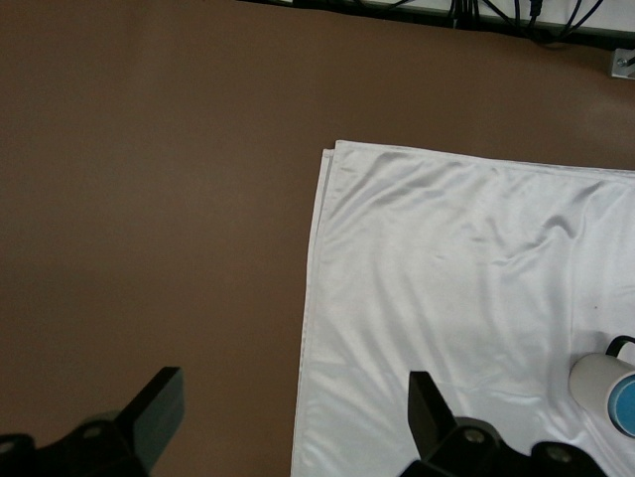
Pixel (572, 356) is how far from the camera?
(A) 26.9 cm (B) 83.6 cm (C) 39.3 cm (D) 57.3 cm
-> (D)
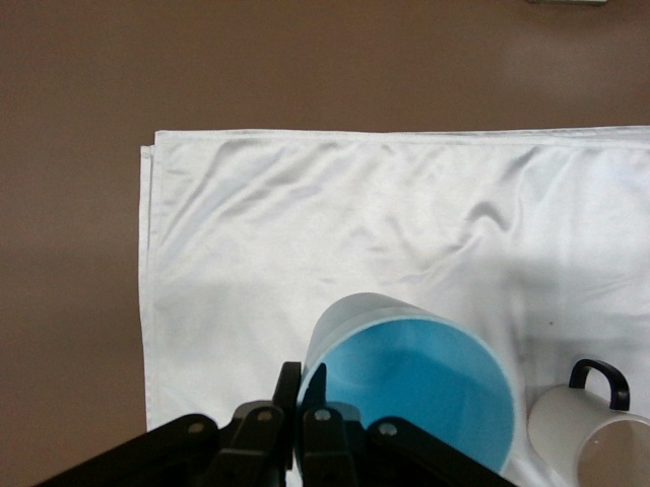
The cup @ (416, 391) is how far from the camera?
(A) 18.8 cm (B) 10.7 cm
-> (A)
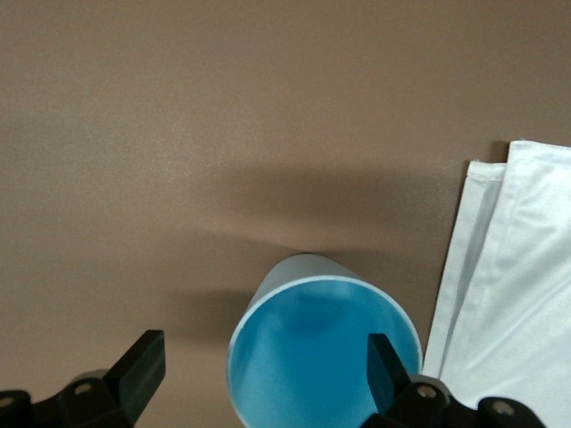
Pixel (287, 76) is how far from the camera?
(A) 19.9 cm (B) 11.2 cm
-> (A)
